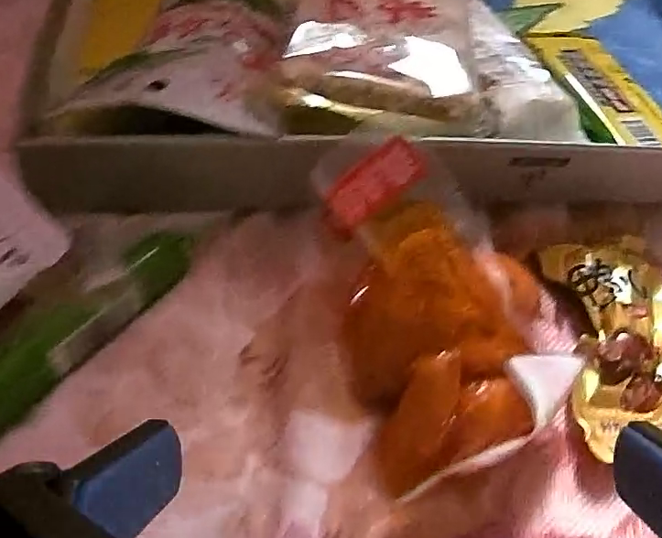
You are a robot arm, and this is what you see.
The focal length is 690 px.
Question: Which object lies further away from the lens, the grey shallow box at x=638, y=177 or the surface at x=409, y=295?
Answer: the grey shallow box at x=638, y=177

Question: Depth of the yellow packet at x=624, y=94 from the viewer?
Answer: around 303 mm

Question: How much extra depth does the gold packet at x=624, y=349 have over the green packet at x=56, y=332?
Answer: around 39 mm

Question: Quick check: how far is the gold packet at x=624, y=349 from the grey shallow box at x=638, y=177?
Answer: around 74 mm

